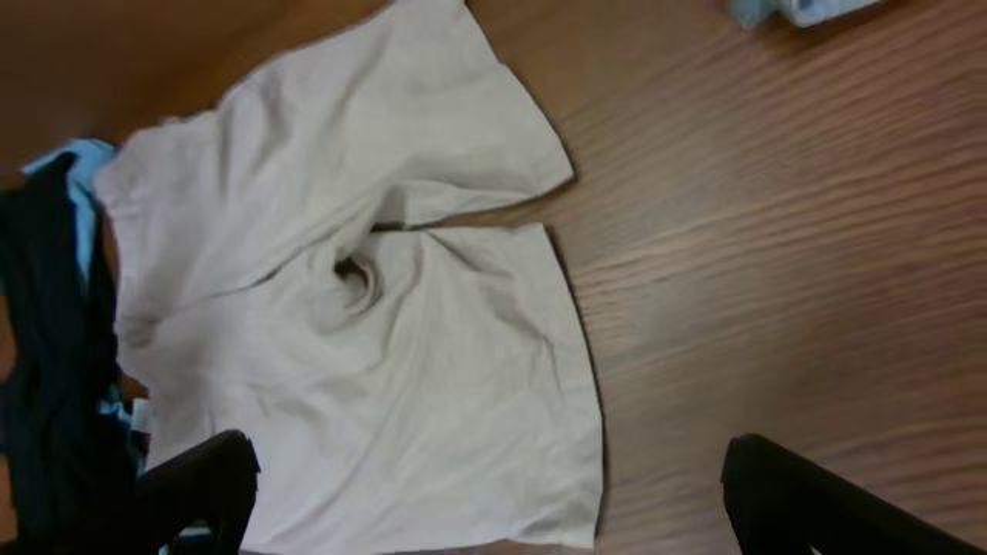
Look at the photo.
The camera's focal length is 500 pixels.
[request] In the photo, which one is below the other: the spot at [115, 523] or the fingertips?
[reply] the spot at [115, 523]
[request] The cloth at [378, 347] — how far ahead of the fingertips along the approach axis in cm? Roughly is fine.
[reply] 32
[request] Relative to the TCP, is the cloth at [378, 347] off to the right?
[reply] no
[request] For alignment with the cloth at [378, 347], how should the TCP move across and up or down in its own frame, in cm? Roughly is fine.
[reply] left 10 / down 18
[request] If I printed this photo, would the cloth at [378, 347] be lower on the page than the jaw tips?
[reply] no
